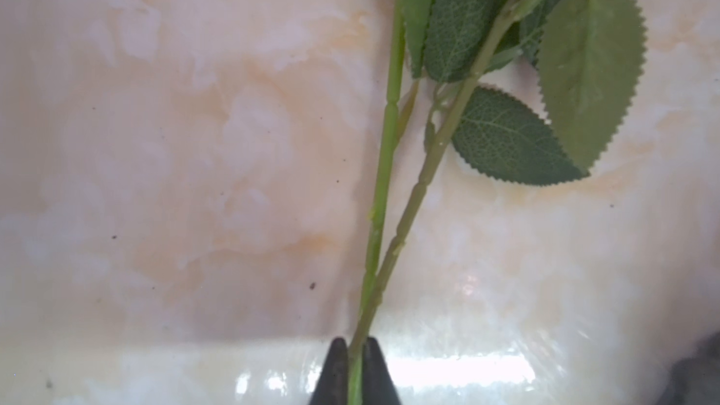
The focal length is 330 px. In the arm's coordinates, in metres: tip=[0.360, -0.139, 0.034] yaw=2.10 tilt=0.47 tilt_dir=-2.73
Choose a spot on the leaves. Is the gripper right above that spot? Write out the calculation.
Leaves: at (590, 70)
Going straight down, the gripper lands at: (345, 318)
Error right in the image ~ 0.066 m
Error up in the image ~ 0.076 m
Image right, in the arm's axes = (cos(yaw), sin(yaw)) = (cos(2.10), sin(2.10)) = (-0.505, 0.863)
Image up, in the arm's axes = (-sin(yaw), cos(yaw)) = (-0.863, -0.505)
Move = error right * image right + error up * image up = 0.066 * (-0.505, 0.863) + 0.076 * (-0.863, -0.505) = (-0.099, 0.019) m
Goal = tip + move = (0.360, -0.139) + (-0.099, 0.019) = (0.261, -0.120) m
Length of the move = sqrt((-0.099)**2 + 0.019**2) = 0.101 m
Lined up (within 0.02 m)? 0.101 >= 0.02, so no
